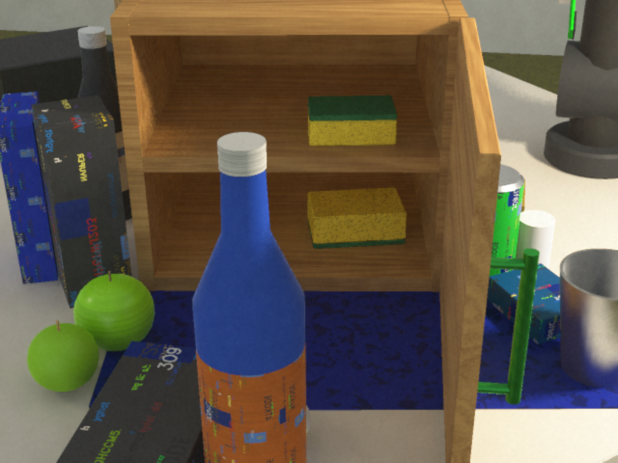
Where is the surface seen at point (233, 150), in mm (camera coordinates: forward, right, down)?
(552, -46, -49)

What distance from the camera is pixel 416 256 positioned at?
100.5 cm

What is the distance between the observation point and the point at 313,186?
1161mm

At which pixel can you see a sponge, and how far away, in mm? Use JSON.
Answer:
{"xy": [351, 121], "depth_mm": 910}

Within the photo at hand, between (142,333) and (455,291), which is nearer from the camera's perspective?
(455,291)

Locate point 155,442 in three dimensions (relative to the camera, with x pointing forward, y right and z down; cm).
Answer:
(67.8, -11.3, 15.6)

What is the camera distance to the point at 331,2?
878mm

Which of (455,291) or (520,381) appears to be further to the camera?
(455,291)

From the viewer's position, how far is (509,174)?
3.086ft

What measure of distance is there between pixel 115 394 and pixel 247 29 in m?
0.349

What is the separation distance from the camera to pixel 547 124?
54.49 inches

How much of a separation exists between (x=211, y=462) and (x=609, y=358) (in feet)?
1.211

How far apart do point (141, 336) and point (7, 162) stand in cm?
23.1

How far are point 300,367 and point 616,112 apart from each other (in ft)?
2.390

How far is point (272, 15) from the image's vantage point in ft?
2.748

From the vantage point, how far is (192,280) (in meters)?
0.970

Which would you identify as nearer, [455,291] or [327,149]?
[455,291]

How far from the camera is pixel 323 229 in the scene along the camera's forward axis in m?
1.007
